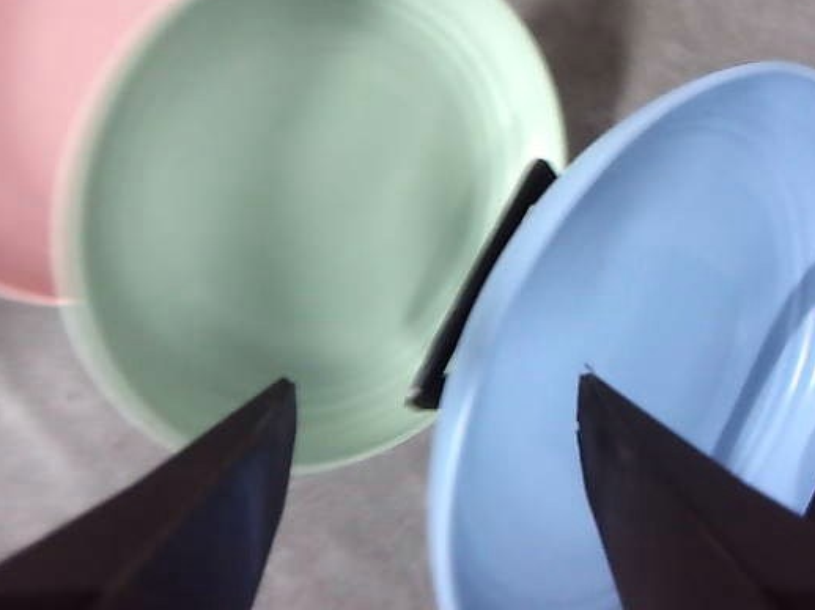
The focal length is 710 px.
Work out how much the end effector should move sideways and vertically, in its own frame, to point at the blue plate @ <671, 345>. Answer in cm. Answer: right 7.6, down 4.5
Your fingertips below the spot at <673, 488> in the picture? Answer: no
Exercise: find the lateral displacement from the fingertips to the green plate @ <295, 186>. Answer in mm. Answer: left 52
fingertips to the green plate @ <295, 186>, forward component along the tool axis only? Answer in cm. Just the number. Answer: 15.0
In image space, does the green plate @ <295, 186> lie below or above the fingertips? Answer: above
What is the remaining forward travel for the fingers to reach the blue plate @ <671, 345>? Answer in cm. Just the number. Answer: 9.5
